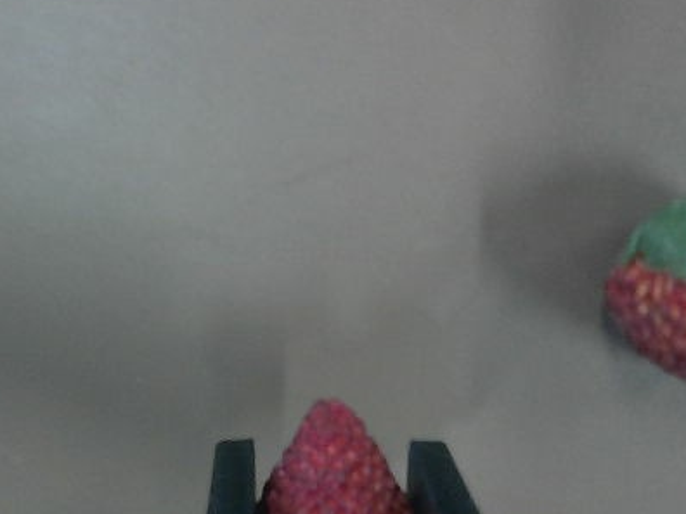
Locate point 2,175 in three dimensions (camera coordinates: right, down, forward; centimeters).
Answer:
(-6.8, -1.6, 15.8)

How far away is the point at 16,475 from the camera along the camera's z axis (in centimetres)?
17.6

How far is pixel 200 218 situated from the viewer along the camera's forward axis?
0.536 feet

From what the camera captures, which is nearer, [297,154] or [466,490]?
[466,490]

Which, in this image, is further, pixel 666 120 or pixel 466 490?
pixel 666 120

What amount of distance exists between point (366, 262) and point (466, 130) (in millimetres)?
33

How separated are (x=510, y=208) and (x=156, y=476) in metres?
0.10

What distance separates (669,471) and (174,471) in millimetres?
112

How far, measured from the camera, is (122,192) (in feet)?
0.53

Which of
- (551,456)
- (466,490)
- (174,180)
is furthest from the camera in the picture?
(551,456)

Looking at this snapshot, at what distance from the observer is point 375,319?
172 mm

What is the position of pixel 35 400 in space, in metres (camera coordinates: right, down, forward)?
(-0.067, 0.031, 0.172)

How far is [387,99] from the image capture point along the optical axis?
6.28 inches

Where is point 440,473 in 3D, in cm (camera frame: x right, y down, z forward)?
(1.7, 3.8, 14.1)

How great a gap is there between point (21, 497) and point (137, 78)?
98mm

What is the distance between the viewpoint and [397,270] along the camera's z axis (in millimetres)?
169

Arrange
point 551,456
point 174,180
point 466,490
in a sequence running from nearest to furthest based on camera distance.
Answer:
point 466,490
point 174,180
point 551,456

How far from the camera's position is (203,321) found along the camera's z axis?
16.9 centimetres

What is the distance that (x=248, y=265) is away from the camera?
0.547ft

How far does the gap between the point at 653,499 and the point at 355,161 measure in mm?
104

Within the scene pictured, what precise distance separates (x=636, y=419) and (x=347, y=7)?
0.354 ft

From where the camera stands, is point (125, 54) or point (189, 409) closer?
point (125, 54)

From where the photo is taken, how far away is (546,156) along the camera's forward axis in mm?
165
